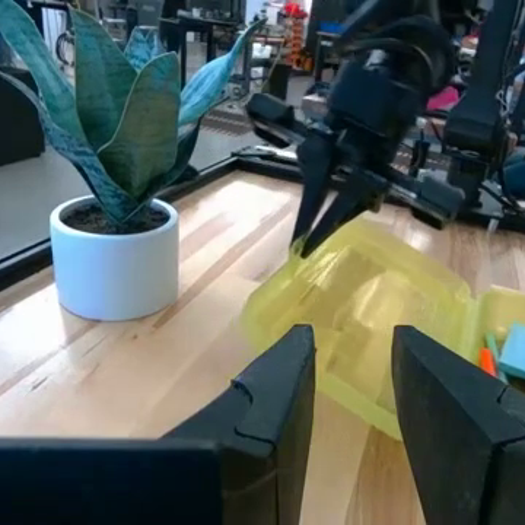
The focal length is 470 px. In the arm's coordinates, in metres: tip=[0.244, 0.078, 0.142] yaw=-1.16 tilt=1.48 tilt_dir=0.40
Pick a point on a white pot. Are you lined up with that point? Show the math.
White pot: pixel (115, 270)
Where the gripper would land, going straight down: below the picture
Offset right in the picture ≈ -0.149 m
Offset up in the picture ≈ 0.220 m
Picture right, in the arm's axes = (cos(yaw), sin(yaw)) = (cos(-1.16), sin(-1.16)) = (0.399, -0.917)
Picture up, in the arm's axes = (-sin(yaw), cos(yaw)) = (0.917, 0.399)
Move = offset right * picture right + offset up * picture up = -0.149 * (0.399, -0.917) + 0.220 * (0.917, 0.399) = (0.142, 0.224) m
Goal = tip + move = (0.244, 0.078) + (0.142, 0.224) = (0.386, 0.302) m
Length of the move = sqrt(0.142^2 + 0.224^2) = 0.265 m
Lined up (within 0.02 m)? 0.265 >= 0.02, so no
